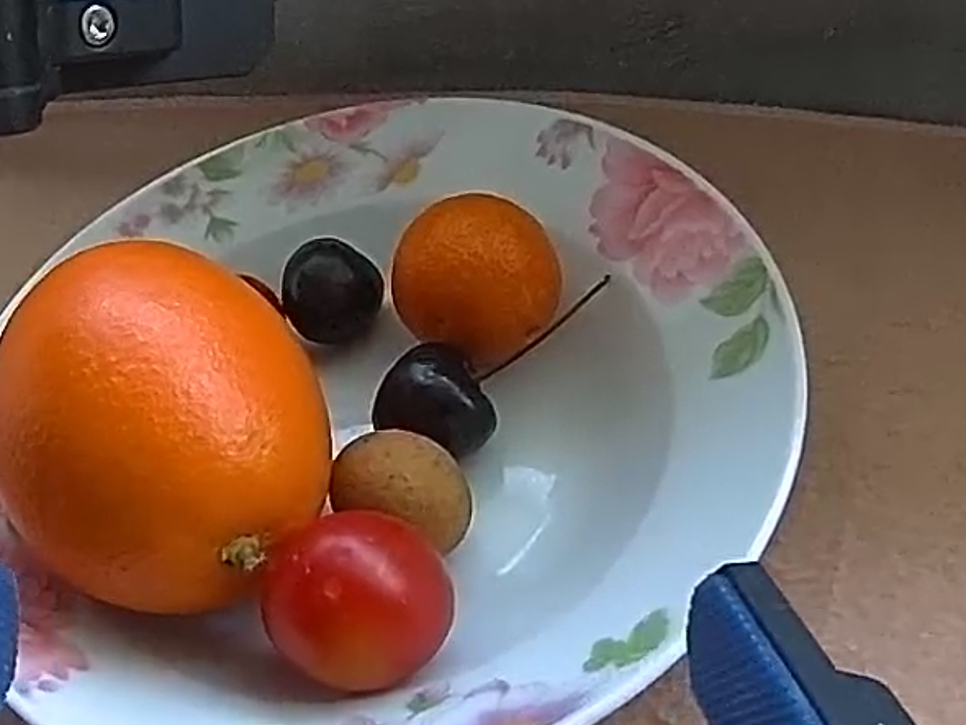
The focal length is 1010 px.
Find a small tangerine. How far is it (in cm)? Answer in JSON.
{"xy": [478, 274], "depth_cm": 20.6}
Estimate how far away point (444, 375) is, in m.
0.20
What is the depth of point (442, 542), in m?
0.18
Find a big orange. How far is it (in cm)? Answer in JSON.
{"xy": [159, 424], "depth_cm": 16.2}
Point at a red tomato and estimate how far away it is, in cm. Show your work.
Location: (356, 596)
Edges: (272, 645), (443, 559)
Span in pixels = √((443 - 272)² + (645 - 559)²) = 191 px
Physical span ≈ 3.2 cm
Distance = focal length × physical span / span in pixels = 1010 × 3.2 / 191 = 16.9 cm
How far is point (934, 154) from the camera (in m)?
0.23
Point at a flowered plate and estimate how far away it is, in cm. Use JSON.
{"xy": [732, 481], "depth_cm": 16.2}
